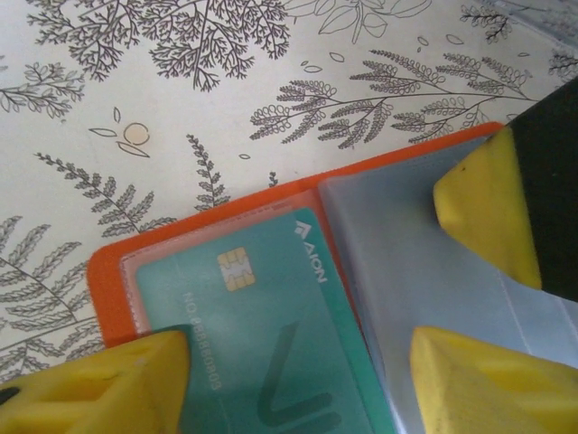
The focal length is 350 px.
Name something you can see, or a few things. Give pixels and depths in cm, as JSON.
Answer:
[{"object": "card holder", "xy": [107, 289], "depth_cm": 9.9}, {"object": "teal card", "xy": [263, 335], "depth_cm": 9.8}]

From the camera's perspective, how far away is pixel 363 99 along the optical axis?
0.400 ft

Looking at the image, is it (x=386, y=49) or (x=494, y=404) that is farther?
(x=386, y=49)

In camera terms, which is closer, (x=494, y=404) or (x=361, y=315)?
(x=494, y=404)

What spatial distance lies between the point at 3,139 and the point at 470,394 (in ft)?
0.440

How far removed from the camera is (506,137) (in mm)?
72

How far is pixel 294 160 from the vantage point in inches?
4.51

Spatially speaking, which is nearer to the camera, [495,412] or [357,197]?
[495,412]

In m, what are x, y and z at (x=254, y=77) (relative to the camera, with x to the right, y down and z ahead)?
(-0.013, -0.047, 0.117)

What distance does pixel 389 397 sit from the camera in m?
0.102

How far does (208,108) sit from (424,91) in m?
0.077

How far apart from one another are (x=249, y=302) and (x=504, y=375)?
2.46 inches

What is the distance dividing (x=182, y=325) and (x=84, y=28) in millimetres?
97

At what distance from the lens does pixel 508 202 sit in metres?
0.074

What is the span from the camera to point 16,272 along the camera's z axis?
9.7cm

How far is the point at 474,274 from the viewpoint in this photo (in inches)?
4.49

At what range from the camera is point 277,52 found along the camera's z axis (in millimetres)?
120

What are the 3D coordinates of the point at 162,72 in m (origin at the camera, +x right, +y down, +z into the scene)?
(-0.042, -0.046, 0.112)
